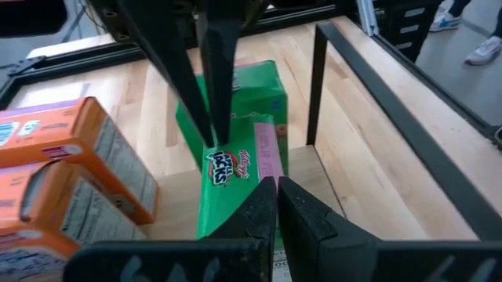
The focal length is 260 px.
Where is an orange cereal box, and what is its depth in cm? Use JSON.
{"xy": [65, 130], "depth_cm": 15.8}
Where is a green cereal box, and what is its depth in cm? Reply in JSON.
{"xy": [260, 97], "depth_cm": 16.0}
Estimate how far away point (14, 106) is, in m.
0.488
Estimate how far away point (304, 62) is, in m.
0.475
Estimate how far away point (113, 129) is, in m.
0.197
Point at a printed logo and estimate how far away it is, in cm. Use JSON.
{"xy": [225, 165], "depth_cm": 12.1}
